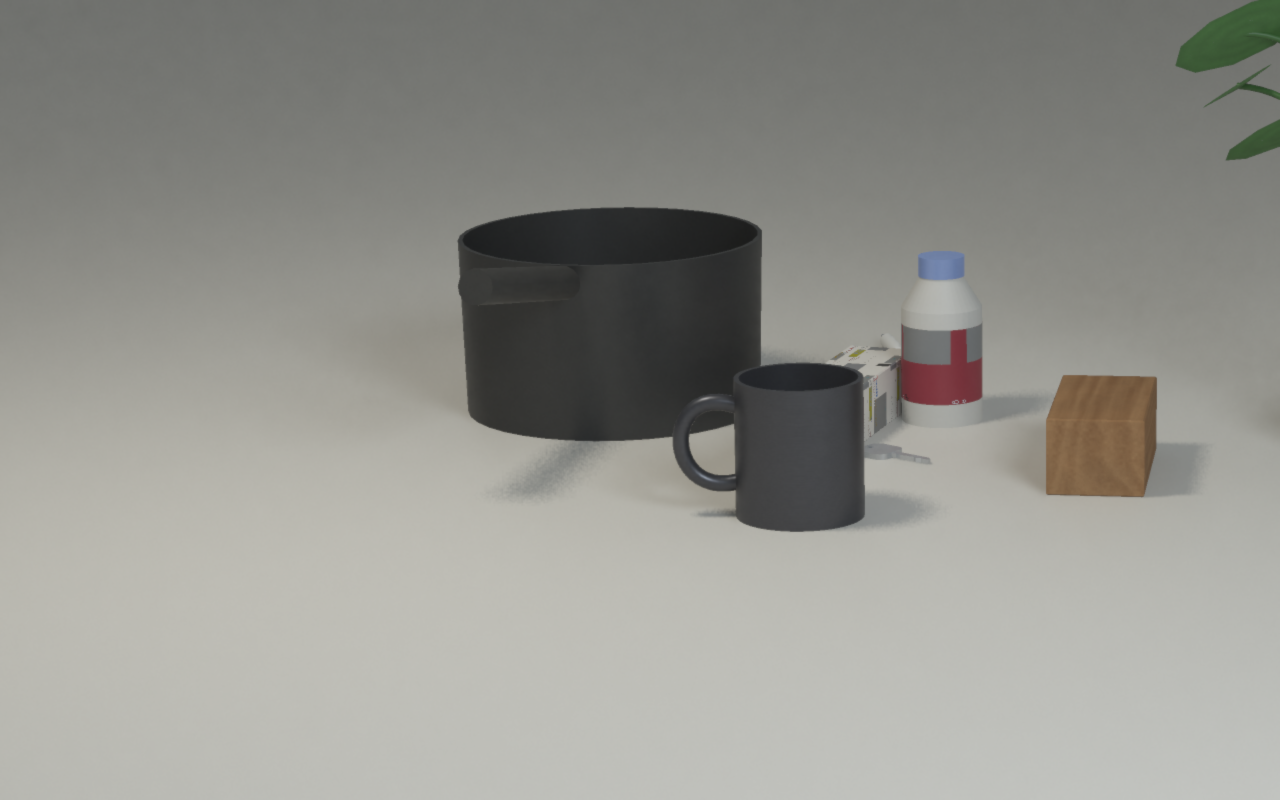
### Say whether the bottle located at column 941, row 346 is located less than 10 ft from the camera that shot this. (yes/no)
yes

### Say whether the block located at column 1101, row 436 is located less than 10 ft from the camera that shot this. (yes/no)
yes

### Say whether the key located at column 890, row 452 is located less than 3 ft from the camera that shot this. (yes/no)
no

